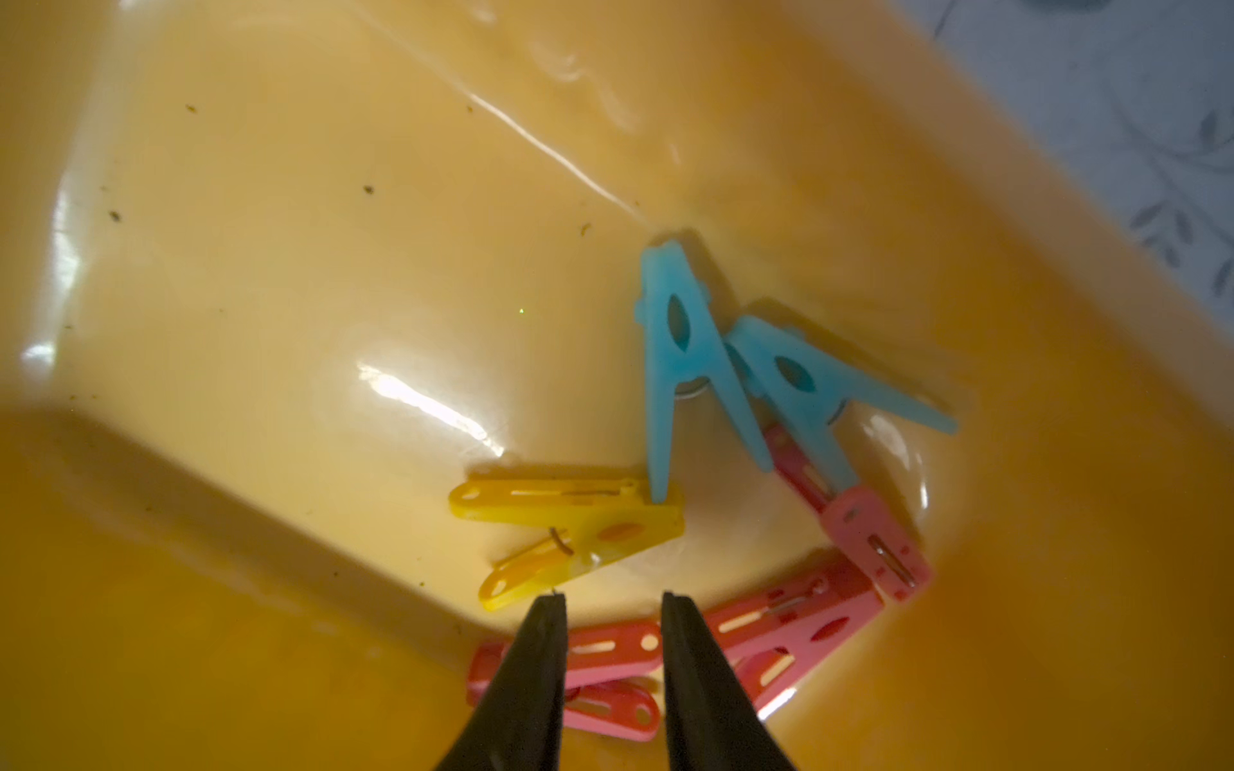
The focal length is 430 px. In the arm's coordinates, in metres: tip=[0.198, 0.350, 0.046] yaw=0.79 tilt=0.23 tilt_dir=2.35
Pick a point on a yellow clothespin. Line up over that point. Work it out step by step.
Yellow clothespin: at (574, 527)
Where the gripper would land: (614, 577)
Offset right in the image ≈ -0.010 m
Offset up in the image ≈ 0.014 m
Image right, in the arm's axes = (cos(yaw), sin(yaw)) = (cos(0.79), sin(0.79)) = (0.704, 0.710)
Image up, in the arm's axes = (-sin(yaw), cos(yaw)) = (-0.710, 0.704)
Move = offset right · image right + offset up · image up = -0.010 · (0.704, 0.710) + 0.014 · (-0.710, 0.704) = (-0.017, 0.003) m
New position = tip + move = (0.198, 0.350) + (-0.017, 0.003) = (0.181, 0.353) m
Length of the move = √((-0.017)² + 0.003²) = 0.017 m
Lined up before the move (within 0.02 m)? 0.017 < 0.02, so yes
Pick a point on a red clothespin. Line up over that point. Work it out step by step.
Red clothespin: at (616, 652)
Where the gripper would land: (614, 577)
Offset right in the image ≈ 0.001 m
Offset up in the image ≈ -0.028 m
Image right, in the arm's axes = (cos(yaw), sin(yaw)) = (cos(0.79), sin(0.79)) = (0.704, 0.710)
Image up, in the arm's axes = (-sin(yaw), cos(yaw)) = (-0.710, 0.704)
Move = offset right · image right + offset up · image up = 0.001 · (0.704, 0.710) + (-0.028) · (-0.710, 0.704) = (0.021, -0.019) m
New position = tip + move = (0.198, 0.350) + (0.021, -0.019) = (0.219, 0.331) m
Length of the move = √(0.021² + (-0.019)²) = 0.028 m
Lined up before the move (within 0.02 m)? 0.028 ≥ 0.02, so no
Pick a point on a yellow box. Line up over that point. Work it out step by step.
Yellow box: at (267, 268)
Where the gripper would land: (614, 577)
Offset right in the image ≈ -0.080 m
Offset up in the image ≈ 0.071 m
Image right, in the arm's axes = (cos(yaw), sin(yaw)) = (cos(0.79), sin(0.79)) = (0.704, 0.710)
Image up, in the arm's axes = (-sin(yaw), cos(yaw)) = (-0.710, 0.704)
Move = offset right · image right + offset up · image up = -0.080 · (0.704, 0.710) + 0.071 · (-0.710, 0.704) = (-0.107, -0.007) m
New position = tip + move = (0.198, 0.350) + (-0.107, -0.007) = (0.091, 0.343) m
Length of the move = √((-0.107)² + (-0.007)²) = 0.107 m
Lined up before the move (within 0.02 m)? 0.107 ≥ 0.02, so no
